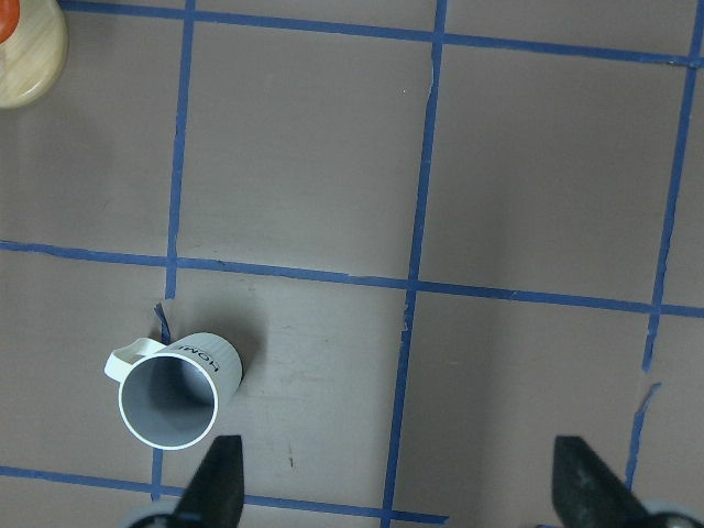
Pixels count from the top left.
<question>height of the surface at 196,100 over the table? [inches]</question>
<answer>about 0.0 inches</answer>
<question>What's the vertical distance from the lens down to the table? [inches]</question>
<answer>about 19.8 inches</answer>
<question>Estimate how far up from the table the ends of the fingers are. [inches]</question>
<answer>about 13.7 inches</answer>
